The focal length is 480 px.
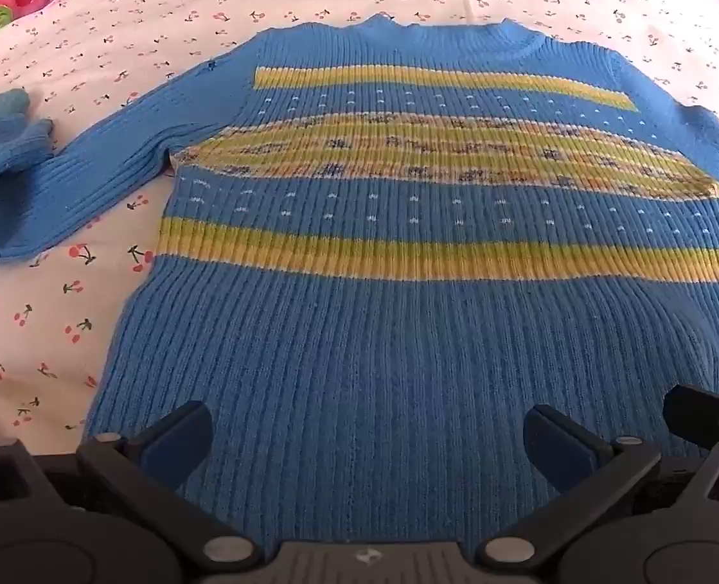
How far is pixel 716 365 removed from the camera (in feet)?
0.581

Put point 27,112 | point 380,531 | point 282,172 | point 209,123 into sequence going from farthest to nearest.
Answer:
point 27,112 → point 209,123 → point 282,172 → point 380,531

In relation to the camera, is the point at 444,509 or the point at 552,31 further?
the point at 552,31

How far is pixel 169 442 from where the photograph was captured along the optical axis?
0.355ft

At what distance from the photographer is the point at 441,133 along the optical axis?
0.274 metres

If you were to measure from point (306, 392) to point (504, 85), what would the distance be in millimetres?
259

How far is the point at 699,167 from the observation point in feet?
0.872

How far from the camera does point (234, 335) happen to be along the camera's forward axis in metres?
0.195

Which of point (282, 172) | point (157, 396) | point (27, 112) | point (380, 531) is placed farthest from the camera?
point (27, 112)

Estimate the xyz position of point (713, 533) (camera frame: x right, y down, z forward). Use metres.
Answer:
(0.053, 0.037, 0.051)

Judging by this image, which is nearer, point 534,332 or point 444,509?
point 444,509

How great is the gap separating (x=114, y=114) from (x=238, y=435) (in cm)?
25.3

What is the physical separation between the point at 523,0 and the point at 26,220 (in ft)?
1.670

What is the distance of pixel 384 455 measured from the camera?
6.63 inches

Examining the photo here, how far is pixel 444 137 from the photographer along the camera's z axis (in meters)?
0.272

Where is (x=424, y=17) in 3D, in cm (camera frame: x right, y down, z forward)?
(6.1, -26.4, 40.4)

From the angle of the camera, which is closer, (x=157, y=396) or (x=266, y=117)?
(x=157, y=396)

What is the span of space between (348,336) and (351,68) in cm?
21.9

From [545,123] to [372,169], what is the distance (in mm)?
126

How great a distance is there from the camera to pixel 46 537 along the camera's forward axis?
0.171ft

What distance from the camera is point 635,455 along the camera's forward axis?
3.23 inches

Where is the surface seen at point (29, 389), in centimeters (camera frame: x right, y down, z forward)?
(-15.8, 4.6, 18.6)

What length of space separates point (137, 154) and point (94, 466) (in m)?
0.222
